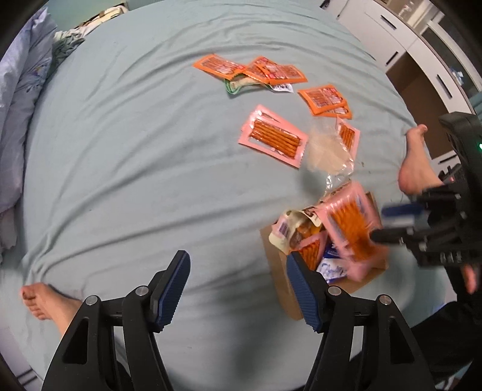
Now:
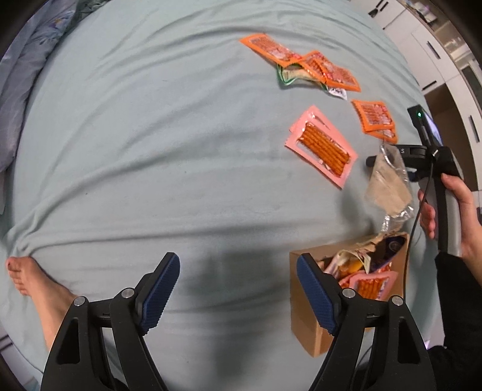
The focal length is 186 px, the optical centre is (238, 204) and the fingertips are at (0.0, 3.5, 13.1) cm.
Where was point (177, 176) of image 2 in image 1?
[156, 183]
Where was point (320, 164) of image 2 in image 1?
[273, 151]
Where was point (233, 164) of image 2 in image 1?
[198, 166]
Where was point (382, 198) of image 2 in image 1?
[321, 162]
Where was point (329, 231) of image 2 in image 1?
[294, 205]
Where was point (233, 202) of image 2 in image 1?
[202, 195]
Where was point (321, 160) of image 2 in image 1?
[273, 148]
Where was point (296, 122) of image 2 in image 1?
[246, 122]
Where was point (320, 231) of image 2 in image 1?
[285, 207]
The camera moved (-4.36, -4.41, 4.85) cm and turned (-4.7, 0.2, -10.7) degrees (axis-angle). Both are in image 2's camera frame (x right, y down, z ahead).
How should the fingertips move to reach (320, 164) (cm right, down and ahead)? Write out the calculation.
Same point in image 1: (273, 151)
Lens distortion: too large to triangulate
Depth ≈ 24.6 cm
Right of the camera ≈ 11.8 cm
Down from the camera ≈ -5.8 cm
Offset = (right, down, depth) - fingertips = (11.8, -5.8, 24.6) - (0.0, 3.5, 13.1) = (11.8, -9.3, 11.5) cm
If I closed now, would that point be between the fingertips? no
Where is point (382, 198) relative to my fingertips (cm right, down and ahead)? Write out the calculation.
Same point in image 1: (321, 162)
Lens distortion: too large to triangulate
Depth ≈ 15.6 cm
Right of the camera ≈ 15.5 cm
Down from the camera ≈ -0.6 cm
Offset = (right, down, depth) - fingertips = (15.5, -0.6, 15.6) - (0.0, 3.5, 13.1) = (15.5, -4.1, 2.5) cm
If I closed now, would that point be between the fingertips? no
